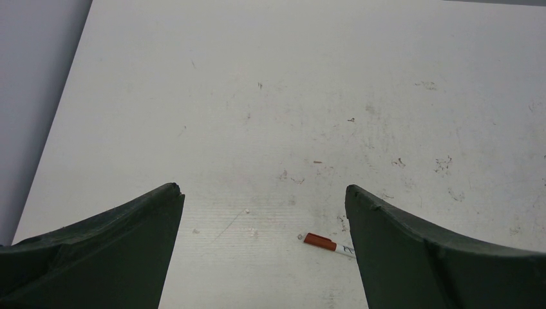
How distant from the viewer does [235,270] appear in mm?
351

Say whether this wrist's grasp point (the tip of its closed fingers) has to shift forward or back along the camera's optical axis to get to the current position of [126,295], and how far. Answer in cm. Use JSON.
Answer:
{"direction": "back", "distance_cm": 5.5}

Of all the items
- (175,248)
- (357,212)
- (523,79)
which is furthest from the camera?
(523,79)

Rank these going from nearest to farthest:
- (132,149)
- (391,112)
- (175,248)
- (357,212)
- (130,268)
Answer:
(130,268)
(357,212)
(175,248)
(132,149)
(391,112)

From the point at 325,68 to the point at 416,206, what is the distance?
0.853ft

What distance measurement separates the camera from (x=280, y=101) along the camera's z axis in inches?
17.45

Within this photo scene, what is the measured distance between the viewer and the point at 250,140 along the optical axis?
0.417 m

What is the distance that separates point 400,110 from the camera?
449mm

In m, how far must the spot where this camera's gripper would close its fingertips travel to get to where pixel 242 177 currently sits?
0.248

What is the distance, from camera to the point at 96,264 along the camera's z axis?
7.8 centimetres

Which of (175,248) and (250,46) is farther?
(250,46)

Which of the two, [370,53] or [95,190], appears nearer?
[95,190]

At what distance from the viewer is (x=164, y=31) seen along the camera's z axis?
48.2 cm

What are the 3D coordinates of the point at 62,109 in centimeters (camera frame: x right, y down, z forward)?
(-31.8, -7.5, 41.9)

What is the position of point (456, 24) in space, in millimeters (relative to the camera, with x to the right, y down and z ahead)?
(354, -254, 525)

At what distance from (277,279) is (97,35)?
1.604 ft

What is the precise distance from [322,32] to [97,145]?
415 millimetres

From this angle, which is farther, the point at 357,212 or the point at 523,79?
the point at 523,79

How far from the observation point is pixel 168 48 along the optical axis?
46.9 cm

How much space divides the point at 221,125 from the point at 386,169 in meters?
0.256

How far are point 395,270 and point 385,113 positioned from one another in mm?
402

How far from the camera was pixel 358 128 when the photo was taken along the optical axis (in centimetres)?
43.3

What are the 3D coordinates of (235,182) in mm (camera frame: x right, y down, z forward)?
(-50, 34, 392)

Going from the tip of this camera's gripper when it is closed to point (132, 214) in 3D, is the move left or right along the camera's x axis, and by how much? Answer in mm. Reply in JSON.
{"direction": "left", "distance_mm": 44}

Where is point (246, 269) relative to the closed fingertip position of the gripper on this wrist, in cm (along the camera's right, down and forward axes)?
(-2.6, 12.4, 20.3)

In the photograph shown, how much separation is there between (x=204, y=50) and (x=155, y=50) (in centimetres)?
8.2

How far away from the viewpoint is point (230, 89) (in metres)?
0.446
